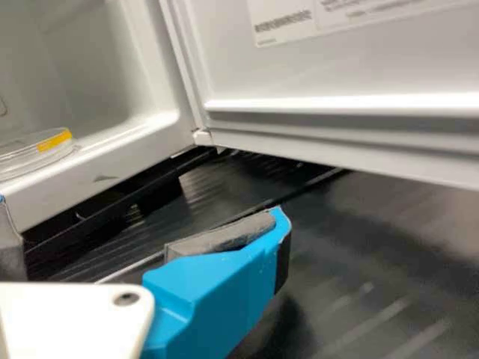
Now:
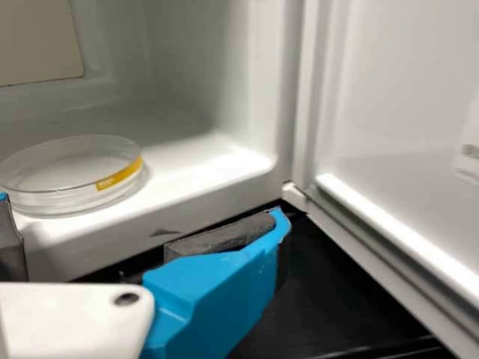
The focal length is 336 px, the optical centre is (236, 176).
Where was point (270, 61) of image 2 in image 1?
[150, 38]
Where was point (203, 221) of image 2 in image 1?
[134, 167]
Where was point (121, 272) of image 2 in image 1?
[78, 215]
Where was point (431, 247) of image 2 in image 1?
[267, 101]
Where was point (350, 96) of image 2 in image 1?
[201, 35]
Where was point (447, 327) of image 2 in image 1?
[294, 146]
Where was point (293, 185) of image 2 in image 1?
[199, 130]
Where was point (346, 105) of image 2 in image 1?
[202, 43]
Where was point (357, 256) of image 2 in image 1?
[245, 147]
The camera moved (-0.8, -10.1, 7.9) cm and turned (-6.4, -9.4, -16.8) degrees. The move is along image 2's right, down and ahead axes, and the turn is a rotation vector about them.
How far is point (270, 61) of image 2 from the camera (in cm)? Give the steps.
In image 1: (150, 38)
Lens distortion: small
Without the rotation = (150, 38) rotated by (6.4, 9.4, 16.8) degrees = (253, -17)
Shift in y = -17 − 61 = -78 px
Pixels from centre = -17 − 176 = -193 px
Depth = (focal length × move down − pixels from centre × move ahead) ÷ shift = (336 × (-10.1) − (-193) × 7.9) ÷ (-78) = (-3393.6 − (-1524.7)) ÷ (-78) = -1868.9 ÷ (-78) = 24.0 cm
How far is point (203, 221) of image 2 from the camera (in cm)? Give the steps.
In image 1: (134, 167)
Lens distortion: small
Without the rotation = (134, 167) rotated by (6.4, 9.4, 16.8) degrees = (202, 110)
Shift in y = 110 − 221 = -111 px
Pixels from centre = 110 − 176 = -66 px
Depth = (focal length × move down − pixels from centre × move ahead) ÷ shift = (336 × (-10.1) − (-66) × 7.9) ÷ (-111) = (-3393.6 − (-521.4)) ÷ (-111) = -2872.2 ÷ (-111) = 25.9 cm
